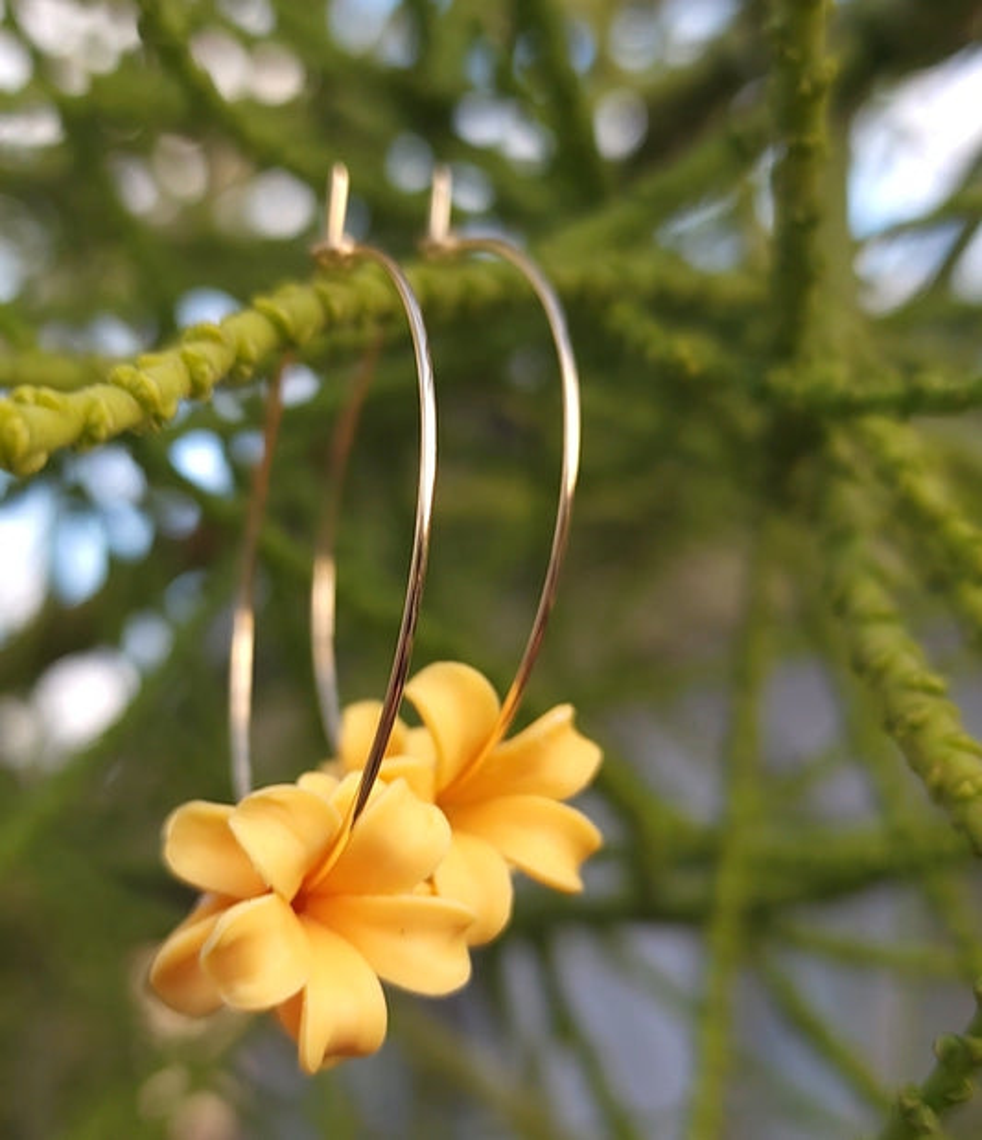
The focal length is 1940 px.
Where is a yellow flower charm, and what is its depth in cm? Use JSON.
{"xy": [312, 912], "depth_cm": 9.0}
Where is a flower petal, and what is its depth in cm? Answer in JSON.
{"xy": [404, 938], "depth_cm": 8.8}
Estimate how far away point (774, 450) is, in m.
0.127
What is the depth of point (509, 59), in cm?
13.3
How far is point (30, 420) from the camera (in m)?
0.073
